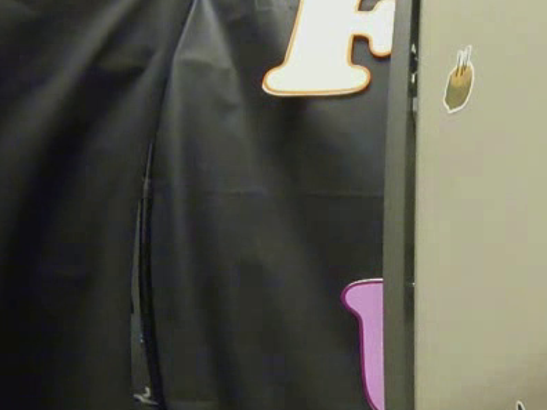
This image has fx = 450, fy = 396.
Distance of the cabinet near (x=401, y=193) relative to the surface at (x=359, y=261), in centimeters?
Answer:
About 35cm.
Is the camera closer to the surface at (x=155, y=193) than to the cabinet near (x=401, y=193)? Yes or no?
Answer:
No.
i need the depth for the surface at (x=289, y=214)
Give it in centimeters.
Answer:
That's 69cm.
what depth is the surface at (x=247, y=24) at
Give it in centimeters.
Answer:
I'd say 78cm.
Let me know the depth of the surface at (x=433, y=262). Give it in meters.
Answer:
It's 0.27m away.
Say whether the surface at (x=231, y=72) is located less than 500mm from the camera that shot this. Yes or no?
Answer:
No.
